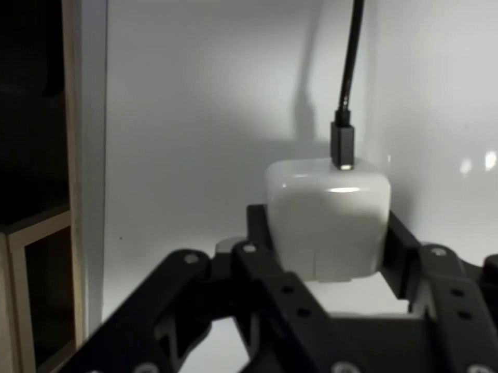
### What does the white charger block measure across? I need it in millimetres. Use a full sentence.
For the white charger block, the width is 47 millimetres.

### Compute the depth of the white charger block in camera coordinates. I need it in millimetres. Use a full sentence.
The white charger block is at a depth of 145 millimetres.

